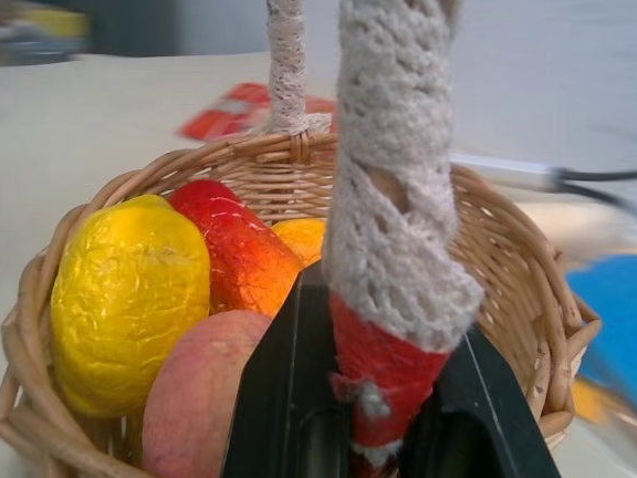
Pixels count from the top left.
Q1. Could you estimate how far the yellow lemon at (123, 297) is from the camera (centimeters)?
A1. 13.0 centimeters, roughly.

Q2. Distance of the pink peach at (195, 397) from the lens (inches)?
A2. Roughly 4.2 inches.

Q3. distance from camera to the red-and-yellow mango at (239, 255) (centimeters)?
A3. Looks like 17.3 centimeters.

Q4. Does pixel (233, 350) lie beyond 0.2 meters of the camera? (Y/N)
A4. N

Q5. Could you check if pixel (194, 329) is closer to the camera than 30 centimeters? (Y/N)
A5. Y

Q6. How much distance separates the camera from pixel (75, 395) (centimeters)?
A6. Roughly 13.0 centimeters.

